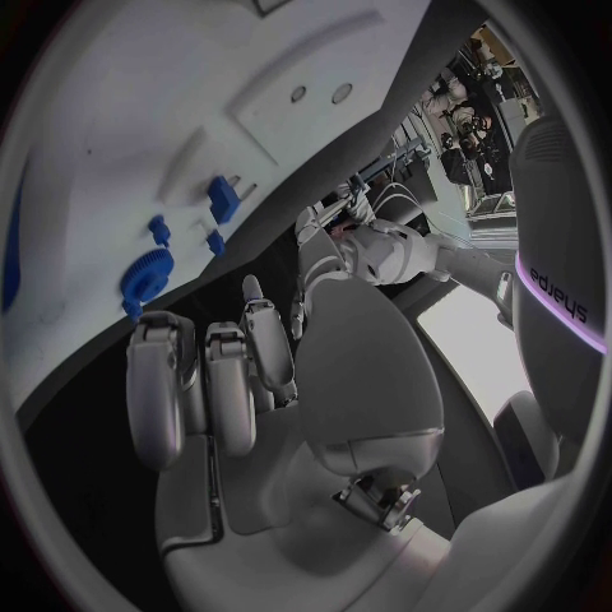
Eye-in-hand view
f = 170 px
- pixel [418, 307] depth: 2.15m.
- pixel [228, 121] camera depth: 0.08m.
- lens-to-pixel [168, 263] distance: 0.14m.
- farther from viewpoint pixel [434, 286] vs pixel [439, 369]: Pixel [434, 286].
- Euclidean pixel [228, 121]–pixel [418, 307]: 2.72m.
- depth to pixel [432, 290]: 2.15m.
- measured depth of pixel [202, 251]: 0.22m.
